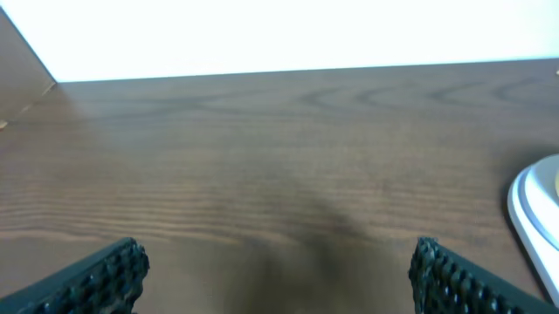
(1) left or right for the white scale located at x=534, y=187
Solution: Easy: right.
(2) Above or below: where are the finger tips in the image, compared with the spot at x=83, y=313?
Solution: In the image, the finger tips are above the spot at x=83, y=313.
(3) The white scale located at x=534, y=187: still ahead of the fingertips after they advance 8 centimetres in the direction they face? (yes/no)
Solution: yes
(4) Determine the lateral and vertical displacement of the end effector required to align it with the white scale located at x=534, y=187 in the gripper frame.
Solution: The gripper should go 23.7 centimetres right and 6.8 centimetres down.
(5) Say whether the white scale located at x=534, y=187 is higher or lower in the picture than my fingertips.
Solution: In the picture, the white scale located at x=534, y=187 appears higher than the fingertips.
